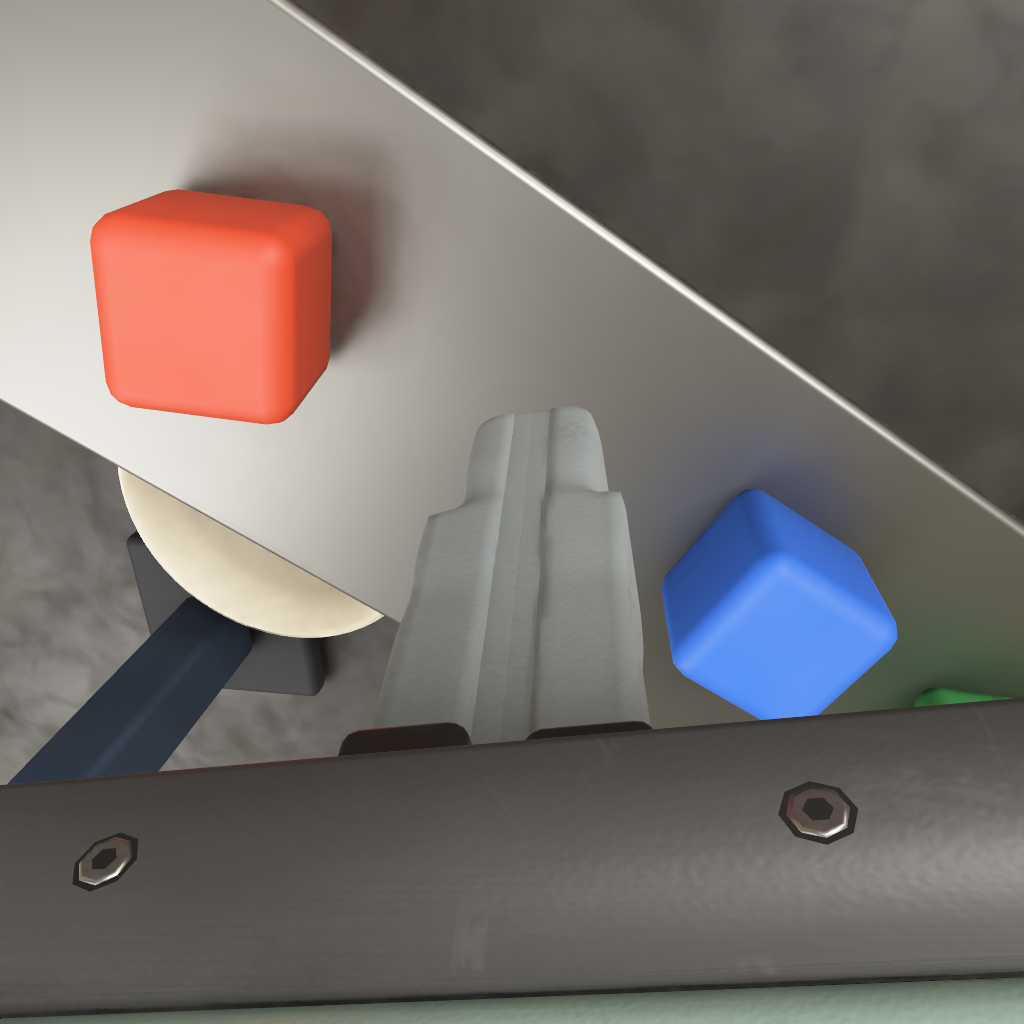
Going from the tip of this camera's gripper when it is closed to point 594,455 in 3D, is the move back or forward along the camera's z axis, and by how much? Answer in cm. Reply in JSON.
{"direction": "back", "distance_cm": 2.0}

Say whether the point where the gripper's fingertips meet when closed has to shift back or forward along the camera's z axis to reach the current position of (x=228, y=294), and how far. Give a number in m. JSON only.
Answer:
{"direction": "forward", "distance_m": 0.026}

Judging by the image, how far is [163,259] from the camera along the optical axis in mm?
176

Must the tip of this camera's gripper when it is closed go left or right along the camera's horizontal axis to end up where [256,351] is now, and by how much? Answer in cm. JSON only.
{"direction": "left", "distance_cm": 5.9}

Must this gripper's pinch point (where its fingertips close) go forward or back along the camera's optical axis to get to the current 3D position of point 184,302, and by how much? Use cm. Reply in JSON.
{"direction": "forward", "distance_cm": 2.8}

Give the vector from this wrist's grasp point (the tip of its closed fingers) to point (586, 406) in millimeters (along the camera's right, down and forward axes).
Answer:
(14, -19, 78)

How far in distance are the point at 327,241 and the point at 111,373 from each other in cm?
5.6

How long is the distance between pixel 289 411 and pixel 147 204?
2.04 inches

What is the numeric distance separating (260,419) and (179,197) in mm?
54

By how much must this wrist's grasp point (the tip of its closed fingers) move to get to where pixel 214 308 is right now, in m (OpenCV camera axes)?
(-0.066, -0.033, 0.028)

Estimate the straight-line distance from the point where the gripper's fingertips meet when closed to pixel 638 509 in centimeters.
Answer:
9.6

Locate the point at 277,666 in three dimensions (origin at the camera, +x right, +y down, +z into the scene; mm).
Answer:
(-114, 75, 429)

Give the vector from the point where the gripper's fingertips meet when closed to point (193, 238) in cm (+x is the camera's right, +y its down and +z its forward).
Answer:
(-6.9, -4.6, 2.3)

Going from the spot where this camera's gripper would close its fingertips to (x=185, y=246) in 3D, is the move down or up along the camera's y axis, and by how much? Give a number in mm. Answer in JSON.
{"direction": "up", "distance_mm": 44}

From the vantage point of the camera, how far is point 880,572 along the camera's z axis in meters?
0.248

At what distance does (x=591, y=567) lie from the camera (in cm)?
10.6

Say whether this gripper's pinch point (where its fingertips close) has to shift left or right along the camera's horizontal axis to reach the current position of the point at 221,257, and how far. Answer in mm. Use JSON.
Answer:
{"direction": "left", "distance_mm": 63}

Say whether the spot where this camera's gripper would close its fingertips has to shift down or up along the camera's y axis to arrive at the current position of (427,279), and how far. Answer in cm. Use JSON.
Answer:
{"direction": "up", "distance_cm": 4.8}

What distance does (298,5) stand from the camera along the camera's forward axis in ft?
0.632

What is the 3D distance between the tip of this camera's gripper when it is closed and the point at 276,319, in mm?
68
